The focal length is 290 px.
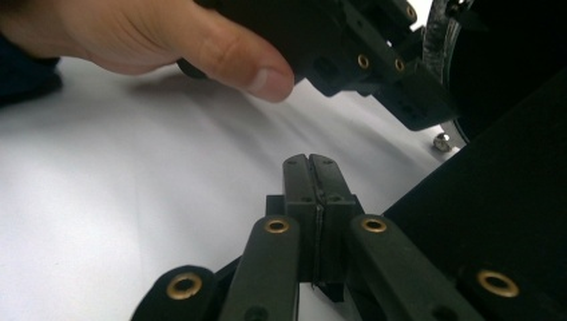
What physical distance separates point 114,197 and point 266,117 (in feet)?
0.29

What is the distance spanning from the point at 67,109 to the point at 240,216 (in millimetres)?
116

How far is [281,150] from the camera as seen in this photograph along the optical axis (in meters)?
0.16

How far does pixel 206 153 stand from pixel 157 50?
0.06 metres

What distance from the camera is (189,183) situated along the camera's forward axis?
5.45 inches

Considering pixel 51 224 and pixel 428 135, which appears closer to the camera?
pixel 51 224

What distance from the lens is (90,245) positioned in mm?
117

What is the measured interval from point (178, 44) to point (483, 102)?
131 millimetres

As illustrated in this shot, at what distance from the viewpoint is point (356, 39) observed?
9.2cm

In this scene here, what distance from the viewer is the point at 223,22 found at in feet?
0.29

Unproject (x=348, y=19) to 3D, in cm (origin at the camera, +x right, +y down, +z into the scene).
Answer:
(2.1, -4.4, 9.0)

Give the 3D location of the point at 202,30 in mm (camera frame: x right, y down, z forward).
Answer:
(-24, -40, 87)

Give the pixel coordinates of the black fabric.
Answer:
(496,201)

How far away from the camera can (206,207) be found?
132 millimetres

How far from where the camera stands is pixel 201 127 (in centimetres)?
16.0

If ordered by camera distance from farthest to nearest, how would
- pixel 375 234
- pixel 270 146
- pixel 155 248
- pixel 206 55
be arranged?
pixel 270 146, pixel 155 248, pixel 206 55, pixel 375 234

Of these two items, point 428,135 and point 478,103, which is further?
point 428,135

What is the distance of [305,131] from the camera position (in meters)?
0.17
